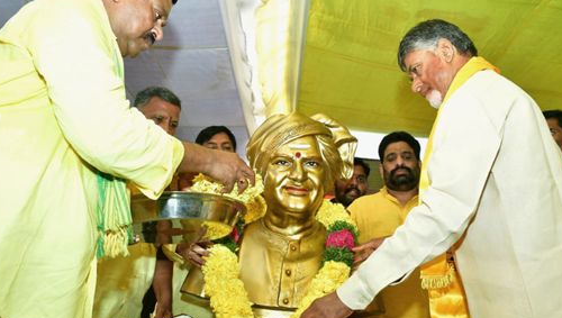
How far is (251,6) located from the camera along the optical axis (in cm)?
428

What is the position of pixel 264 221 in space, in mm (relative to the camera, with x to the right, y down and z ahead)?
(-108, 419, 3201)

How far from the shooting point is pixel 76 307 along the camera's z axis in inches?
63.3

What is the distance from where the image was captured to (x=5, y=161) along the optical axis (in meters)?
1.48

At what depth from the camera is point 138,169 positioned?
1624 mm

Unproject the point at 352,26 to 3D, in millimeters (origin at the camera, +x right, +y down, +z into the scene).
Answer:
(673, -1250, 4463)

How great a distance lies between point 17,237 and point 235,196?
1.81m

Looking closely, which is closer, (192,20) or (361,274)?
(361,274)

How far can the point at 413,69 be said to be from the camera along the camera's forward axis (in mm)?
2623

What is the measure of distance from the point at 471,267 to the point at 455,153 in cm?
53

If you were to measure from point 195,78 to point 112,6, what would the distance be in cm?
429

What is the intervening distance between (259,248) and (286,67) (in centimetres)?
262

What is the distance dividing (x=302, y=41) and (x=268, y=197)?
85.0 inches

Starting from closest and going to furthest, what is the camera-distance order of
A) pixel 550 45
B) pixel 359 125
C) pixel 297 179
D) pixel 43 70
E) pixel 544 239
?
1. pixel 43 70
2. pixel 544 239
3. pixel 297 179
4. pixel 550 45
5. pixel 359 125

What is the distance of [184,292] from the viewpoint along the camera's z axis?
294 centimetres

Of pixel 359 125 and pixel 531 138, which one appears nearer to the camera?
pixel 531 138

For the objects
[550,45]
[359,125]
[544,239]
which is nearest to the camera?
[544,239]

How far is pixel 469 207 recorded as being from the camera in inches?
77.1

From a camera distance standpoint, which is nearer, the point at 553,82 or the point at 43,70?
the point at 43,70

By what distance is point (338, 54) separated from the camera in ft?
16.3

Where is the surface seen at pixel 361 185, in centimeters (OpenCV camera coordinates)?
(86, 29, 514)

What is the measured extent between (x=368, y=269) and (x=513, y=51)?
341 centimetres

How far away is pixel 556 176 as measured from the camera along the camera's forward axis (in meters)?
2.01
